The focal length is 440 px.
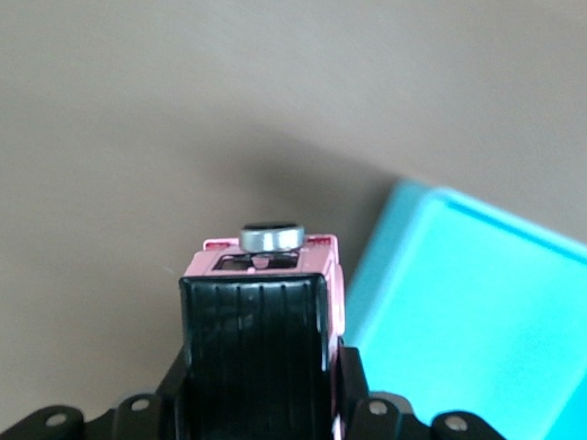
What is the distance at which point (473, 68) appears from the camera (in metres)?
0.31

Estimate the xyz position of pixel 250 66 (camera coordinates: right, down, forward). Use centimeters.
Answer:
(-3.1, -11.1, 31.3)

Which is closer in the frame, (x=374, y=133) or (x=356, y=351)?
(x=356, y=351)

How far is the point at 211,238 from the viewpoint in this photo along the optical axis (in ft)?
1.13

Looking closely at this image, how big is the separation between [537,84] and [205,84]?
24.3cm

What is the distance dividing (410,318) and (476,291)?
5.7 cm

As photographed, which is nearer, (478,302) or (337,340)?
(337,340)

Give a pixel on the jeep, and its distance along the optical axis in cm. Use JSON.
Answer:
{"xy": [263, 334], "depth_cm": 12.8}

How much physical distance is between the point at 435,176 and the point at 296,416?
244 millimetres

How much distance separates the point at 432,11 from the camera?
0.986ft

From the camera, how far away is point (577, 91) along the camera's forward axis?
31.2cm

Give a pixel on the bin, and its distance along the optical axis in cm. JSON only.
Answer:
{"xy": [525, 334], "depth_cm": 36.0}

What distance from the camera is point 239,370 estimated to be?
0.13 meters

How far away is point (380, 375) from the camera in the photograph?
0.37m

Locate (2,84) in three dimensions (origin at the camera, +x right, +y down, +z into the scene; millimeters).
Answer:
(-213, -100, 319)

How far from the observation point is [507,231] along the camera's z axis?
0.34 metres

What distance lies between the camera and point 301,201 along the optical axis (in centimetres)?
33.7

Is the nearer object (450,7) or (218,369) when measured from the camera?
(218,369)

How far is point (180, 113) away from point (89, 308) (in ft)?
0.59
